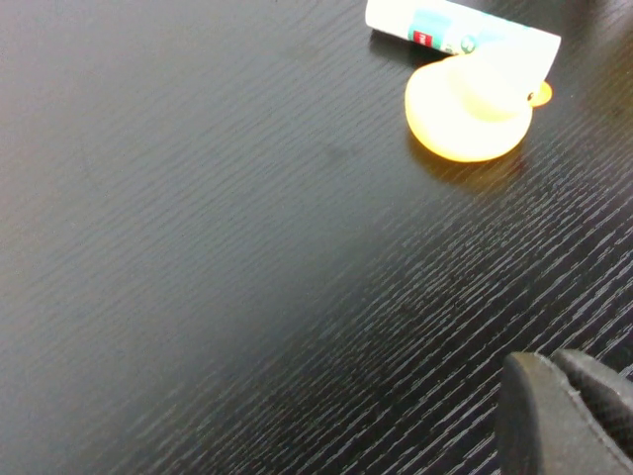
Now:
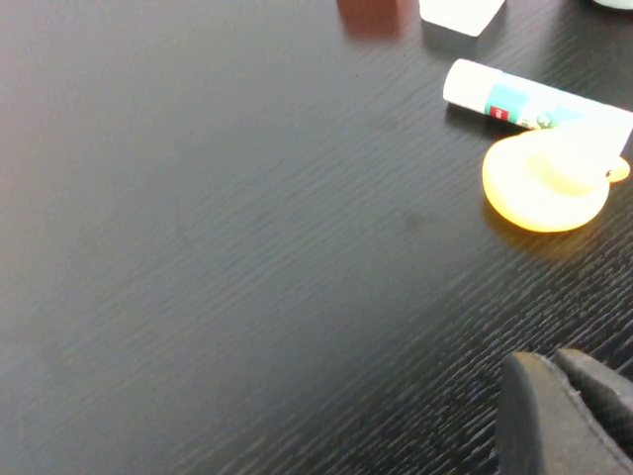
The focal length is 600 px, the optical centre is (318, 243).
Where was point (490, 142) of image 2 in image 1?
[413, 69]
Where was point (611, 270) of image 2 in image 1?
[533, 198]
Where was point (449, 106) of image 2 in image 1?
[373, 32]
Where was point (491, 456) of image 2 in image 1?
[413, 389]
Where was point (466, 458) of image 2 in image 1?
[388, 392]
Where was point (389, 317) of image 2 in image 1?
[311, 254]
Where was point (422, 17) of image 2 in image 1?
out of view
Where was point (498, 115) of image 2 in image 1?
[422, 40]
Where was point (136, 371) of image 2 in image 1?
[44, 322]
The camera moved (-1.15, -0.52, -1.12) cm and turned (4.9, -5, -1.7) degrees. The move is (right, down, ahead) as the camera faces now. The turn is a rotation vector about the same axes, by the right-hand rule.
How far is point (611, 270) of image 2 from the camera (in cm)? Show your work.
Match in image 1: (533, 198)
Lens distortion: small
With the camera's turn undone = (533, 198) rotated by (-4.9, 5, 1.7) degrees = (594, 256)
Disparity in x = 594 - 611 = -17 px
Pixels from centre = 594 - 318 = 276 px
Depth = (focal length · move right - pixels from centre · move ahead) / disparity = (600 · (-1.15) - 276 · (-1.12)) / (-17) = (-690 - (-309.12)) / (-17) = -380.88 / (-17) = 22.4 cm
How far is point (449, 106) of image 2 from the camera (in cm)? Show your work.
Match in image 1: (373, 32)
Lens distortion: small
With the camera's turn undone = (373, 32) rotated by (-4.9, 5, 1.7) degrees = (430, 88)
Disparity in x = 430 - 449 = -19 px
Pixels from centre = 430 - 318 = 112 px
Depth = (focal length · move right - pixels from centre · move ahead) / disparity = (600 · (-1.15) - 112 · (-1.12)) / (-19) = (-690 - (-125.44)) / (-19) = -564.56 / (-19) = 29.7 cm
